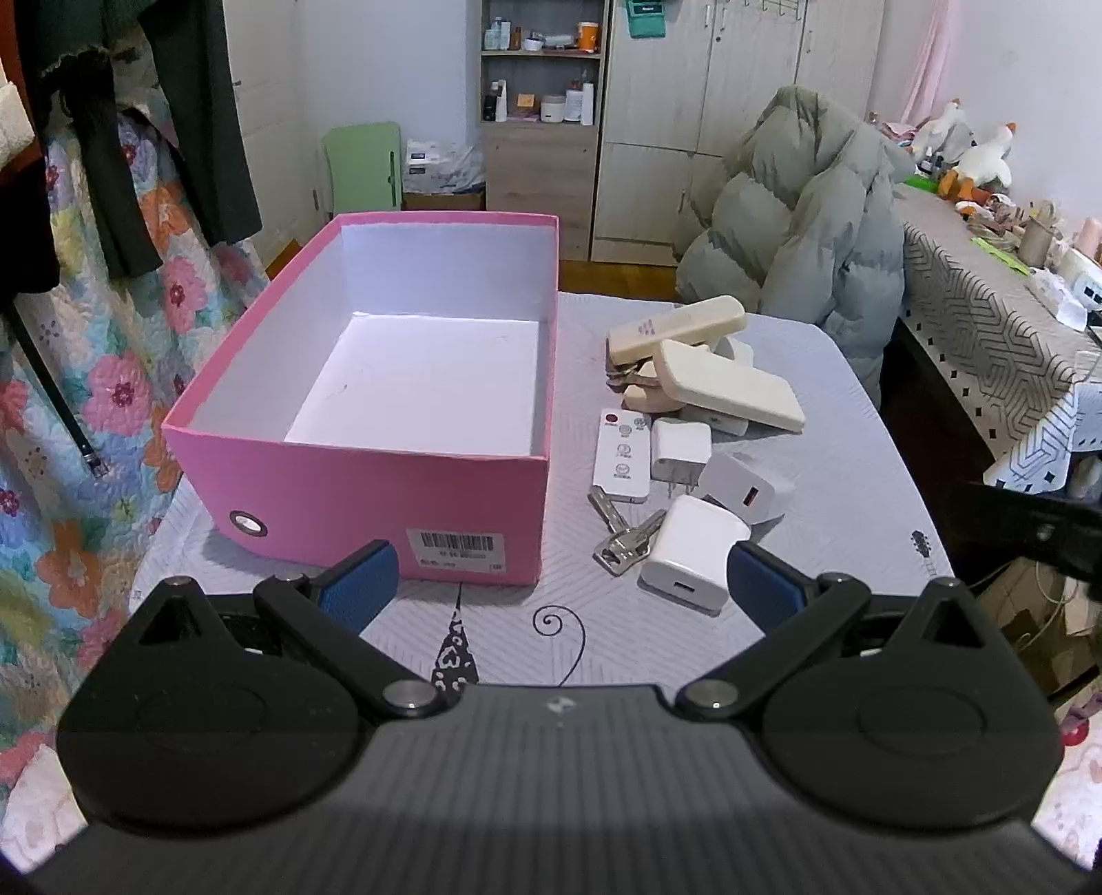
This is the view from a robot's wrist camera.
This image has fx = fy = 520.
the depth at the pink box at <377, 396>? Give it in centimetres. It's roughly 38.6 centimetres from the lens.
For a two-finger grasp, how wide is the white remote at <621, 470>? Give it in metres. 0.038 metres
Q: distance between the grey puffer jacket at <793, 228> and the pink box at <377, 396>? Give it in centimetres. approx 84.8 centimetres
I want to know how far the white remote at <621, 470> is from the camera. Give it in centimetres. 34.7 centimetres.
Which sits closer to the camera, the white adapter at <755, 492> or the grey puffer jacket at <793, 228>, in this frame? The white adapter, it seems.
